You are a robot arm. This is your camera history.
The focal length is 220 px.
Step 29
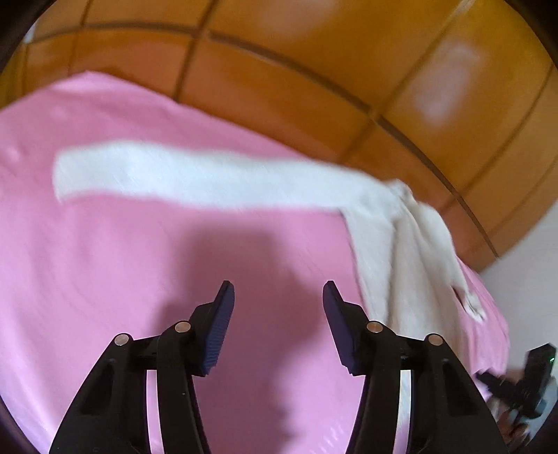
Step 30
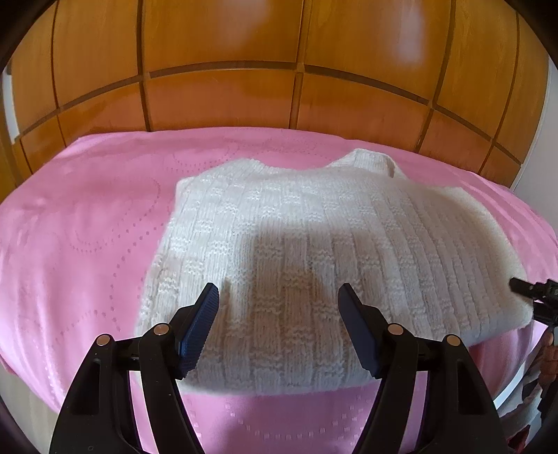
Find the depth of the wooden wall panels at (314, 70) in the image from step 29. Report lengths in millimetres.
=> 252 mm
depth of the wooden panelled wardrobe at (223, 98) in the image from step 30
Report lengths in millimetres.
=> 430 mm
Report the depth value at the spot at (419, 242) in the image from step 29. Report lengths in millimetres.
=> 345 mm
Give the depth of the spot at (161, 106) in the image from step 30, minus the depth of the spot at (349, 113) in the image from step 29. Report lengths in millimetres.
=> 116 mm
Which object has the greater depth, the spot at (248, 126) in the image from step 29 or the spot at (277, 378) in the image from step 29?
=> the spot at (248, 126) in the image from step 29
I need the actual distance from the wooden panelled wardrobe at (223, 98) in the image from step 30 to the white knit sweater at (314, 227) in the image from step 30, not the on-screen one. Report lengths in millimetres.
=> 442 mm
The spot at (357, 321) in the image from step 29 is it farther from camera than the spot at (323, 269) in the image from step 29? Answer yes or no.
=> no
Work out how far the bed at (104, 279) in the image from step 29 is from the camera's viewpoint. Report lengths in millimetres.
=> 112 mm
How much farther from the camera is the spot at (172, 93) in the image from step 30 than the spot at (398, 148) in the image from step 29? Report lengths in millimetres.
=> 63 mm
